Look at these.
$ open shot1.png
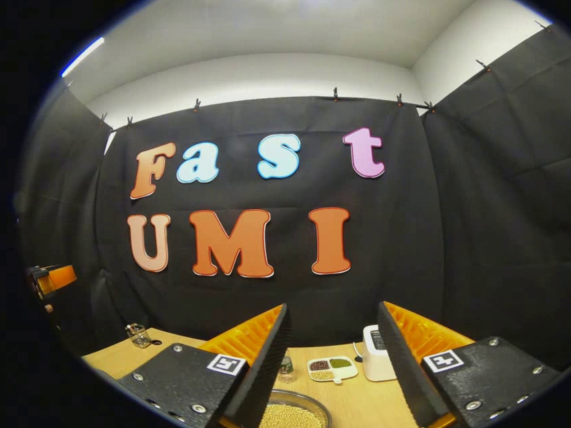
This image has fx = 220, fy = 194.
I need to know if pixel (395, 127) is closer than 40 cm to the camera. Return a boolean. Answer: false
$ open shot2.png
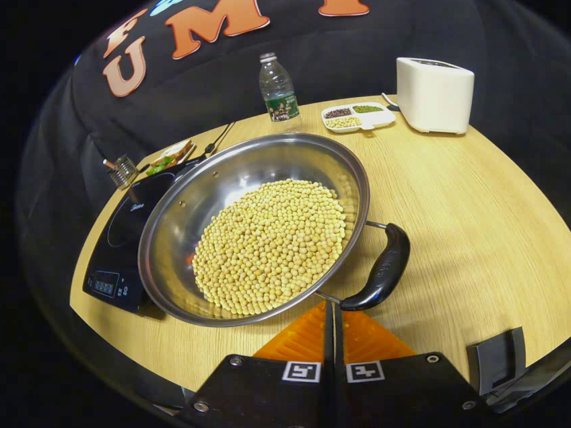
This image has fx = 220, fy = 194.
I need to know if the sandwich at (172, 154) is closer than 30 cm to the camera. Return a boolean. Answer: false
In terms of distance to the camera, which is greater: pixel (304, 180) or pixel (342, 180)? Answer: pixel (304, 180)
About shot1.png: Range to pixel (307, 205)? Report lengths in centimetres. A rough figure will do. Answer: 92 cm
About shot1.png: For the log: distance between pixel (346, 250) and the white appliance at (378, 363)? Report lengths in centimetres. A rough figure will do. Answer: 56 cm
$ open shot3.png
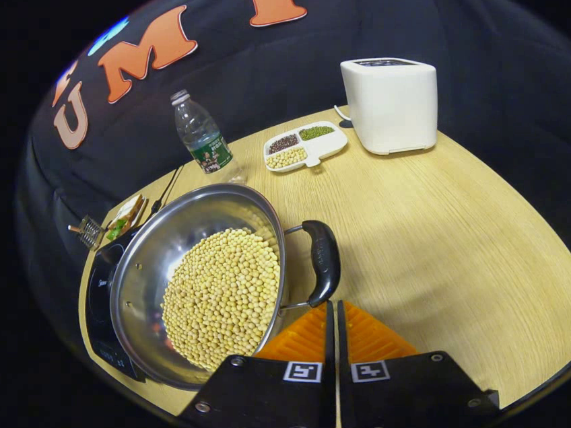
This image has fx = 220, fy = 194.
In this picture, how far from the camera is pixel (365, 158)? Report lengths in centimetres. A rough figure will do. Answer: 31 cm
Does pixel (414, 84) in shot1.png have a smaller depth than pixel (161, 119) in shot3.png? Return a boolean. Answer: false
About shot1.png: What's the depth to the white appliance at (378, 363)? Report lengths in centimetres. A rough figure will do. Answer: 41 cm
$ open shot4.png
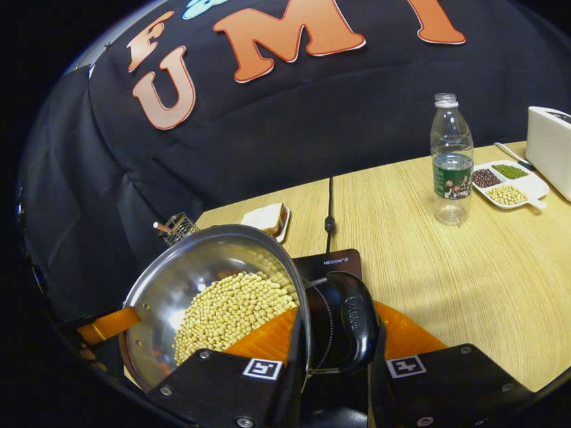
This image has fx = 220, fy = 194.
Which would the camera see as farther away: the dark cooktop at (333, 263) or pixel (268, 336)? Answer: the dark cooktop at (333, 263)
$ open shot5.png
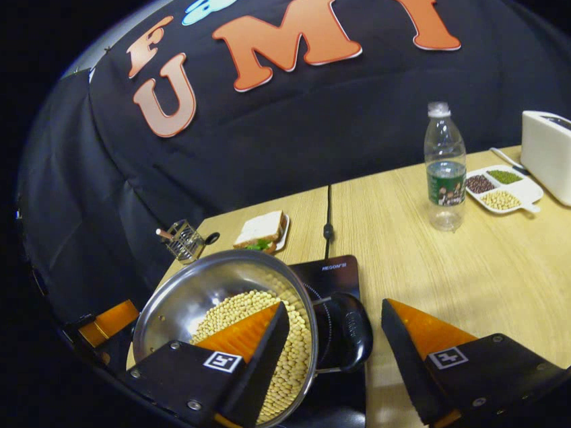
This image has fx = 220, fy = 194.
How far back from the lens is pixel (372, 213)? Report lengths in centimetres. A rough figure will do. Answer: 42 cm
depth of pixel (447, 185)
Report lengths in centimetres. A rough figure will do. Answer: 24 cm
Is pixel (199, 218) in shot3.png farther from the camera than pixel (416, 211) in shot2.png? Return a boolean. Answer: true
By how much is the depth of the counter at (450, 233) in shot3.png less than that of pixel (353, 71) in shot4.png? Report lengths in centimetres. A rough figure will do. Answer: 26 cm
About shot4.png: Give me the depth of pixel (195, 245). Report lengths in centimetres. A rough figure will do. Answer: 25 cm
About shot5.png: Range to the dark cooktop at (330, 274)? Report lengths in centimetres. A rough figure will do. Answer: 27 cm
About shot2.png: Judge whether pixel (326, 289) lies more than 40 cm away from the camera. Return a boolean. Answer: false
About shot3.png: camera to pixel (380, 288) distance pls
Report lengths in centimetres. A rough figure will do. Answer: 17 cm
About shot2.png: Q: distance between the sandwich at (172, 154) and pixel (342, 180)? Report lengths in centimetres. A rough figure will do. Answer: 52 cm
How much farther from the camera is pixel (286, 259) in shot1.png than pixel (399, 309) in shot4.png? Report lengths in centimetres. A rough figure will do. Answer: 68 cm
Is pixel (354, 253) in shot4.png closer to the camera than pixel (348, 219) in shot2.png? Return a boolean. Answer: false
